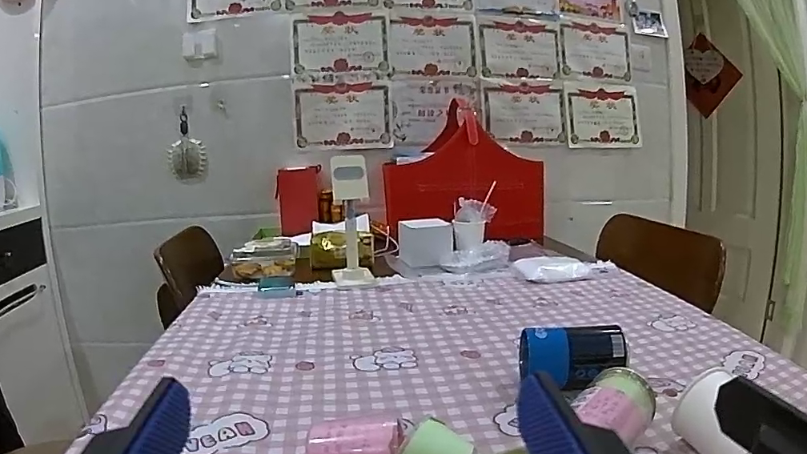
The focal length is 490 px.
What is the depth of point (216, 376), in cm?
55.9
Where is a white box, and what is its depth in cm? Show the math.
Position in the image: (425, 240)
Edges: (398, 243), (452, 243)
Size in the image = 452 - 398 = 54 px
Actual size ~ 11.7 cm
Depth = focal length * actual size / size in the image = 490 * 11.7 / 54 = 106.2 cm
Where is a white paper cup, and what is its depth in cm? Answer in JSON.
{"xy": [696, 424], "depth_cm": 31.7}
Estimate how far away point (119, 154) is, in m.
1.371
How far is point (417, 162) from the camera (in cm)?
121.3
